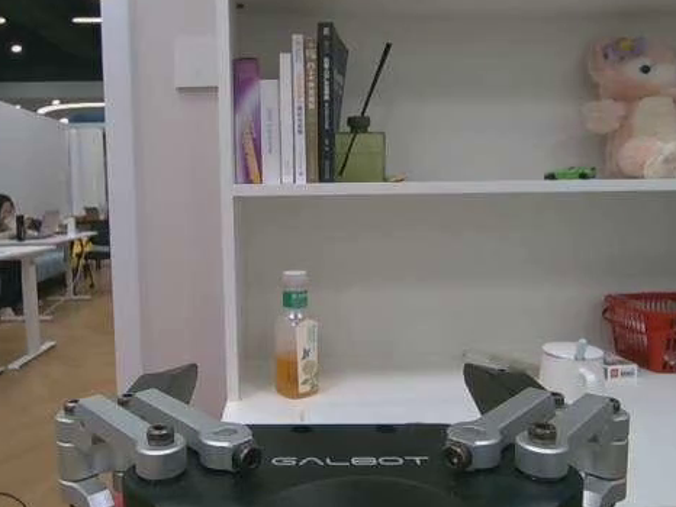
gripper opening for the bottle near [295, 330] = 67mm.
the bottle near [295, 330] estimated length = 200mm.
